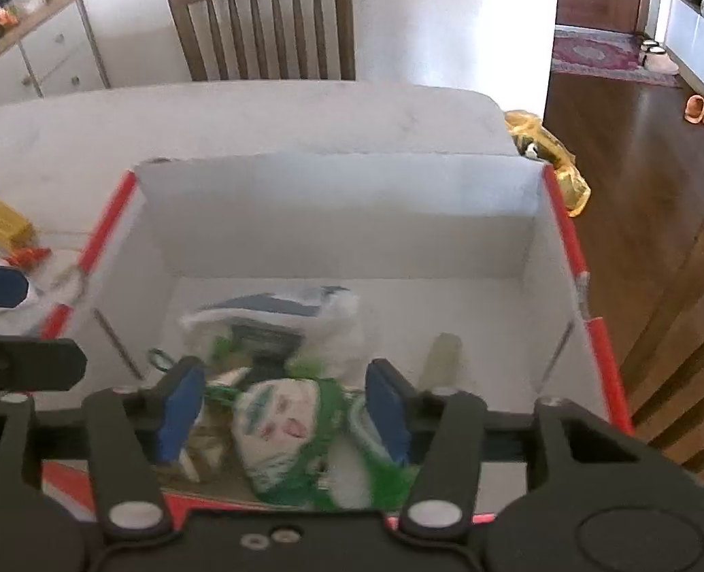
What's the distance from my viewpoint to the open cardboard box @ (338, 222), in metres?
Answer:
0.344 m.
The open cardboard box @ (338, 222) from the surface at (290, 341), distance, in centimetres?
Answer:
9.8 cm.
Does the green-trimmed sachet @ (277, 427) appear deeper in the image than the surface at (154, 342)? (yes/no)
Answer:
No.
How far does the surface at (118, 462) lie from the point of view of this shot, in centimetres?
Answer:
6.9 cm.
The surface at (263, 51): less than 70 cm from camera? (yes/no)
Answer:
No.
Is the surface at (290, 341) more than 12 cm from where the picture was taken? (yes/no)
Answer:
Yes.
